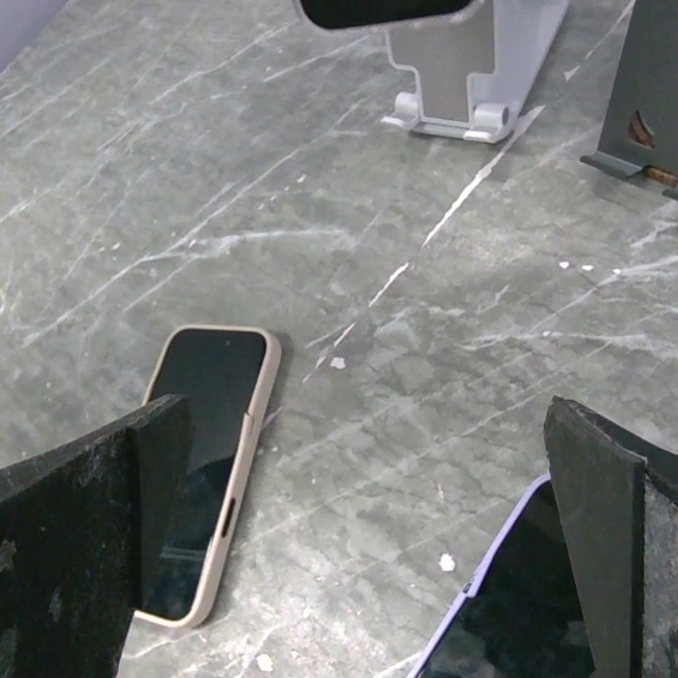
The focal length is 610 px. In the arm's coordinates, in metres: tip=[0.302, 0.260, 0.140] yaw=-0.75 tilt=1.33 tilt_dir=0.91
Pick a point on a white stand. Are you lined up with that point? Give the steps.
White stand: at (473, 57)
Spot straight below the gripper: (490, 505)
Offset right in the picture ≈ 0.018 m (measured parallel to the ground, though from here the point appears left of the landing spot)
Offset up in the picture ≈ 0.205 m
Picture right, in the arm's axes = (cos(yaw), sin(yaw)) = (cos(-0.75), sin(-0.75)) = (0.732, -0.682)
Picture up, in the arm's axes = (-sin(yaw), cos(yaw)) = (0.682, 0.732)
Move = offset right × picture right + offset up × picture up = 0.018 × (0.732, -0.682) + 0.205 × (0.682, 0.732) = (0.153, 0.138) m
Goal = tip + move = (0.302, 0.260) + (0.153, 0.138) = (0.455, 0.398) m
Distance to move = √(0.153² + 0.138²) = 0.206 m
Lined up (within 0.02 m)? 0.206 ≥ 0.02, so no
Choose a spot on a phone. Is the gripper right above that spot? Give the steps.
Phone: at (219, 360)
Spot straight below the gripper: (490, 505)
Offset right in the picture ≈ -0.139 m
Offset up in the picture ≈ 0.083 m
Picture right, in the arm's axes = (cos(yaw), sin(yaw)) = (cos(-0.75), sin(-0.75)) = (0.732, -0.682)
Picture up, in the arm's axes = (-sin(yaw), cos(yaw)) = (0.682, 0.732)
Move = offset right × picture right + offset up × picture up = -0.139 × (0.732, -0.682) + 0.083 × (0.682, 0.732) = (-0.045, 0.156) m
Goal = tip + move = (0.302, 0.260) + (-0.045, 0.156) = (0.257, 0.416) m
Distance to move = √((-0.045)² + 0.156²) = 0.162 m
Lined up (within 0.02 m)? 0.162 ≥ 0.02, so no
